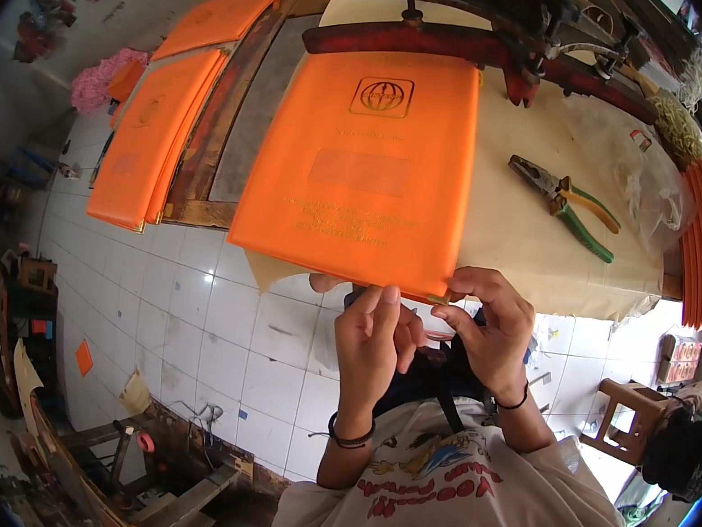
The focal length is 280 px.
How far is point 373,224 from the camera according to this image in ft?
0.825

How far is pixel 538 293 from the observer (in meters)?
0.265

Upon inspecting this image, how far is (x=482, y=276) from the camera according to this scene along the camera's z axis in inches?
8.63

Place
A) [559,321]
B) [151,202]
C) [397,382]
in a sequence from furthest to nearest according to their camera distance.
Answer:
1. [559,321]
2. [397,382]
3. [151,202]

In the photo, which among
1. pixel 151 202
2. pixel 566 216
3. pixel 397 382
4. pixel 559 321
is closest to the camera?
pixel 566 216

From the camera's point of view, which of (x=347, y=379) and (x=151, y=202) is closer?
(x=347, y=379)

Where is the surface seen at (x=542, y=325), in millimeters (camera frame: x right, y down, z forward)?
(817, 268, 955)

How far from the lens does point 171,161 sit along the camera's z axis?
0.330 metres

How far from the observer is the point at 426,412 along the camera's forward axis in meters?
0.405

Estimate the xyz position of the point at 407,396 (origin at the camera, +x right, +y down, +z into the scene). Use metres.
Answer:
(0.104, 0.242, 0.459)

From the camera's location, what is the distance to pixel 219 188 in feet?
1.072

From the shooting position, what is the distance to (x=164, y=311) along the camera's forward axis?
1297 millimetres

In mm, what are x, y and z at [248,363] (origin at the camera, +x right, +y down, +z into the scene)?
(-477, 469, 1178)

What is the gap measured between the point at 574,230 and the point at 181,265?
5.183ft

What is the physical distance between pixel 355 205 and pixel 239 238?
0.443 feet

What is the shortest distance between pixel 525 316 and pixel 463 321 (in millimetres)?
56

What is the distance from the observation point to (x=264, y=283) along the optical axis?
4.031ft

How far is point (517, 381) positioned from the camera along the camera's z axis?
0.224m

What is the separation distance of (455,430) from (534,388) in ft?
2.968

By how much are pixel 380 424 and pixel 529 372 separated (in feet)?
2.948

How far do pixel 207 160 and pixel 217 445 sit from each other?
1.433 meters

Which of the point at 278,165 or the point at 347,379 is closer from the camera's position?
the point at 347,379

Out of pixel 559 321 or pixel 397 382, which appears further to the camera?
pixel 559 321
